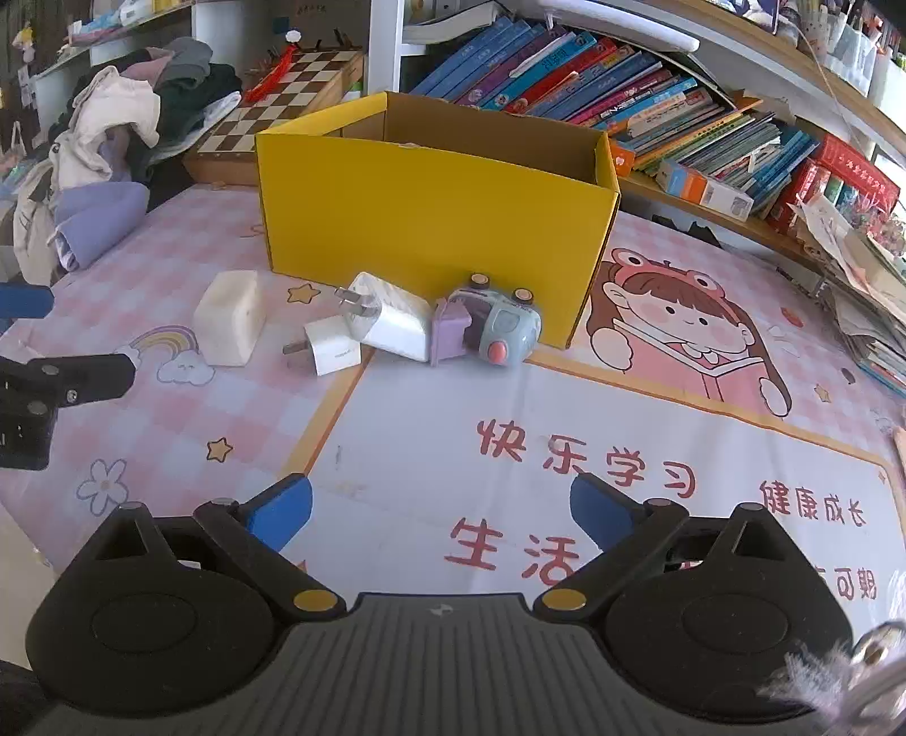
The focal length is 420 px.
> Which is further off, the white charger at <385, 317> or the cartoon girl at <662, 323>?
cartoon girl
> From end to end, how long is the white charger at <385, 317> in inches? Number only.
2.3
> Can you measure the box at <419, 192> to the white charger at <385, 317> in inches? Number only.
3.2
